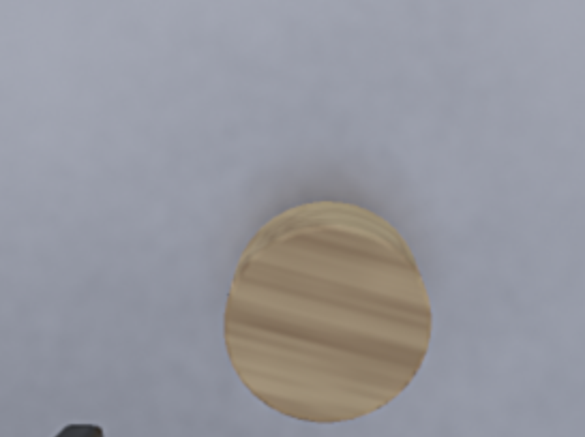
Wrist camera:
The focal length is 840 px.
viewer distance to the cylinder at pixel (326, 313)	210 mm
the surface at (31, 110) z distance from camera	223 mm
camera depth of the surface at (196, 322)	238 mm
